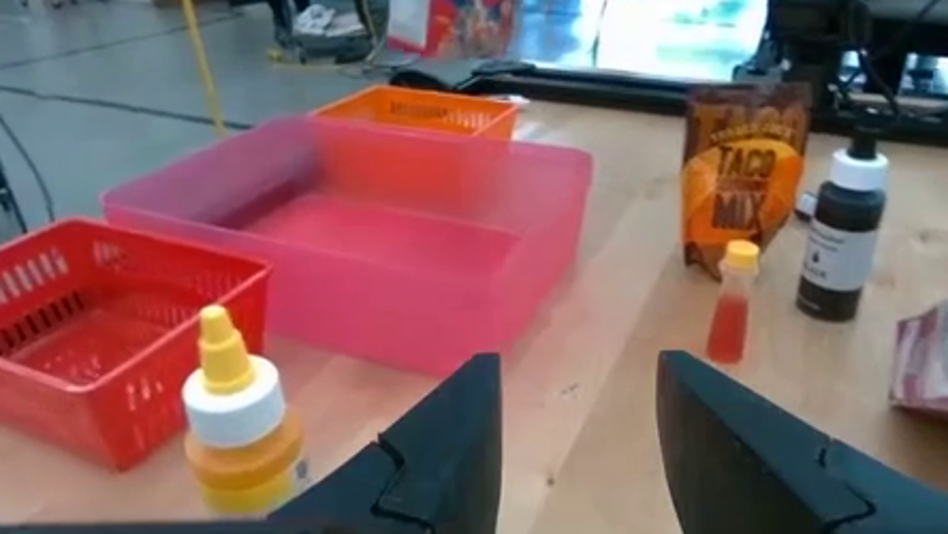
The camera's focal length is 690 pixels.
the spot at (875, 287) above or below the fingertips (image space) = above
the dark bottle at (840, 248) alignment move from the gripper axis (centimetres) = right 16.9 / down 7.0
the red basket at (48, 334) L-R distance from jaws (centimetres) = left 27.0
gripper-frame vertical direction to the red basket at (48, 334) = down
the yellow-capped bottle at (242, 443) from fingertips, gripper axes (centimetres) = left 8.8 / down 6.4 / forward 7.2
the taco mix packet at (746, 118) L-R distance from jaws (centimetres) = right 12.8
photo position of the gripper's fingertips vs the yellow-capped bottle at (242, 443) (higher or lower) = higher
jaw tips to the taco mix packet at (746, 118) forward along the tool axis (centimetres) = 31.6
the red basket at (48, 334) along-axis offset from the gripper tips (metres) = 0.247
